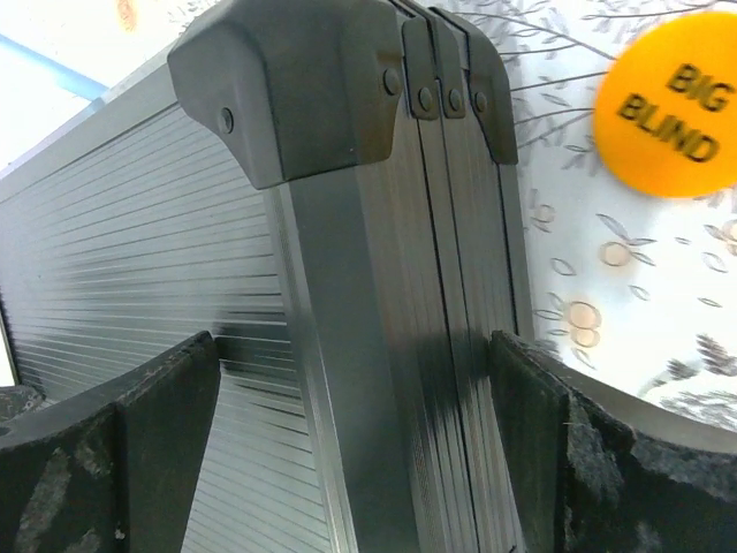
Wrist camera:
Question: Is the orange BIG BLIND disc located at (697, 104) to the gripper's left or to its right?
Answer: Measured against the claw, the orange BIG BLIND disc located at (697, 104) lies right.

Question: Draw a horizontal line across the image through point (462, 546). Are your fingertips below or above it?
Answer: In the image, the fingertips are above point (462, 546).

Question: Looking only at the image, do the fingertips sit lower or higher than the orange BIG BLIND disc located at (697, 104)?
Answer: The fingertips are lower in the image.

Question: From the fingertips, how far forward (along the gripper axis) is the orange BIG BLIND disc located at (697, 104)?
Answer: Measured along the approach axis, the fingertips are short of the orange BIG BLIND disc located at (697, 104) by 4.4 centimeters.

